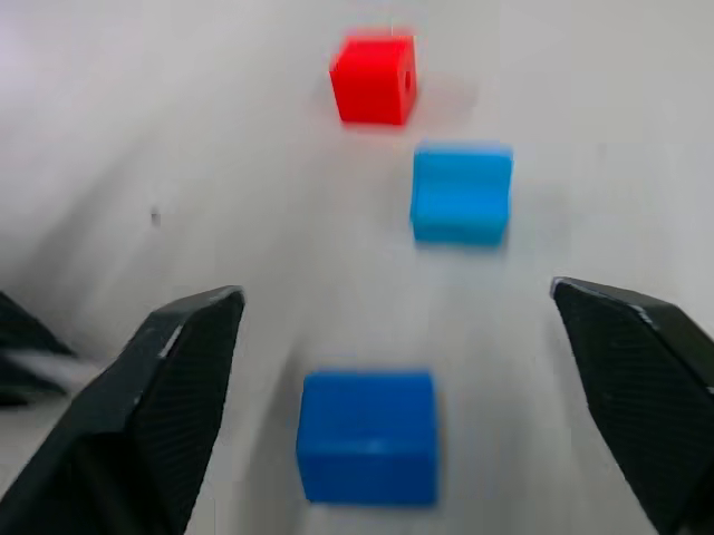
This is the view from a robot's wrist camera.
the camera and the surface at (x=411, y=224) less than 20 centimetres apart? Yes
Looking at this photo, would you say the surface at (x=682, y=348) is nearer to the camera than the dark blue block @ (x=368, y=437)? Yes
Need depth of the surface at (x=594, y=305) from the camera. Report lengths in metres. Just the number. 0.083
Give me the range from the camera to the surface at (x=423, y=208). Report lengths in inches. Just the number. 5.5
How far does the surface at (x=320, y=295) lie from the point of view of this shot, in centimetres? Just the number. 13.9
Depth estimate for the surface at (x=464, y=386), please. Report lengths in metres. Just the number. 0.114
